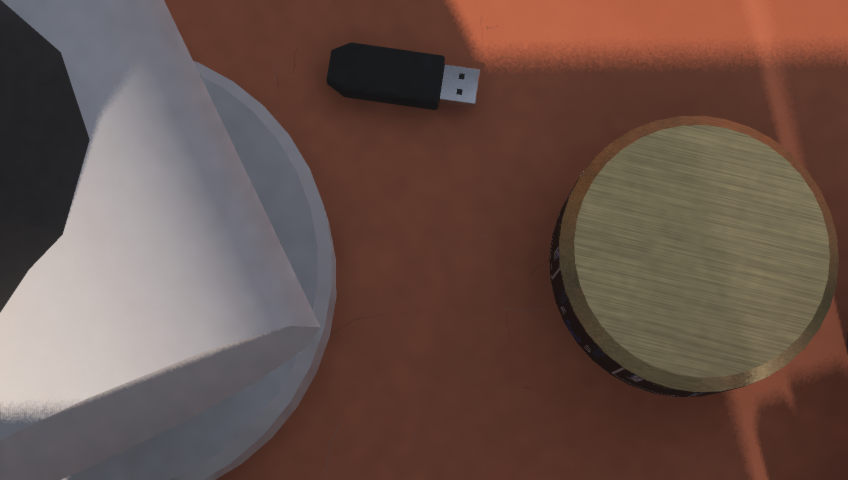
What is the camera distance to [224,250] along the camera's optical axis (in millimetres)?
258

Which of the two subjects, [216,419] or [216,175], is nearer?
[216,175]

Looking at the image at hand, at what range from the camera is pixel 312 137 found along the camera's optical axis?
43.3 centimetres

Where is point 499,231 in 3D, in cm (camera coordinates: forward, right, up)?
(42.8, 2.5, 0.3)

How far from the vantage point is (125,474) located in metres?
0.379

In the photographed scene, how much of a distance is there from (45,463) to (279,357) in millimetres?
56

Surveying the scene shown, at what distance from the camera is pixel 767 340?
38.8 centimetres

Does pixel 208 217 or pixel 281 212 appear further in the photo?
pixel 281 212

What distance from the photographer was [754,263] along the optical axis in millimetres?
392

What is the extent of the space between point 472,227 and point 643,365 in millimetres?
76

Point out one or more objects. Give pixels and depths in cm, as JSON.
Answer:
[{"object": "USB stick", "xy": [400, 77], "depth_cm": 42.7}]

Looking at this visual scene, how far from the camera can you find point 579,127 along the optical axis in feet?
1.427

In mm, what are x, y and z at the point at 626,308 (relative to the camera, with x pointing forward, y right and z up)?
(389, 60, -20)

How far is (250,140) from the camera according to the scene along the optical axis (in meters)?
0.397

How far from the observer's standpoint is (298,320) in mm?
270

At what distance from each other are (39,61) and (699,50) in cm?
26.1

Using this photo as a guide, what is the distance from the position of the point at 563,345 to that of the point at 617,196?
0.056m

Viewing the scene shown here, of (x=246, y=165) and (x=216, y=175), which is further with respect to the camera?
(x=246, y=165)
